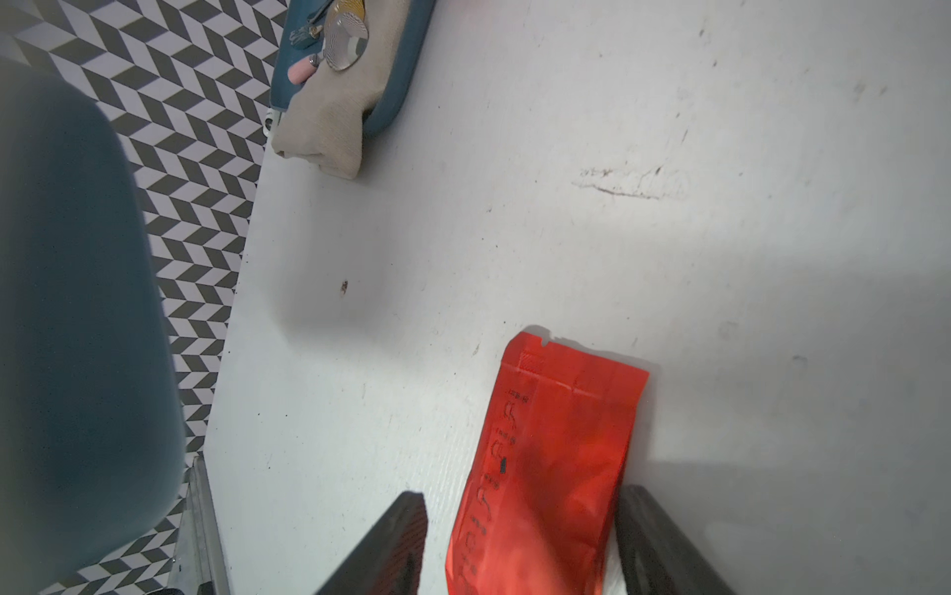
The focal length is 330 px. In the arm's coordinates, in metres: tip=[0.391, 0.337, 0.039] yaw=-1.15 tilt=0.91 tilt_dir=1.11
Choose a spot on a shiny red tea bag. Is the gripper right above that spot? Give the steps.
Shiny red tea bag: pixel (561, 437)
Spot straight below the gripper: (516, 486)
Offset right in the image ≈ 0.014 m
Offset up in the image ≈ 0.014 m
Image right, in the arm's axes = (cos(yaw), sin(yaw)) = (cos(-1.15), sin(-1.15)) = (0.408, -0.913)
Image up, in the arm's axes = (-sin(yaw), cos(yaw)) = (0.913, 0.408)
Move = offset right · image right + offset up · image up = 0.014 · (0.408, -0.913) + 0.014 · (0.913, 0.408) = (0.018, -0.007) m
Target = tip + move = (0.391, 0.337) + (0.018, -0.007) = (0.409, 0.330) m
Distance to move = √(0.018² + (-0.007)²) = 0.019 m
Lined up (within 0.02 m)? 0.019 < 0.02, so yes
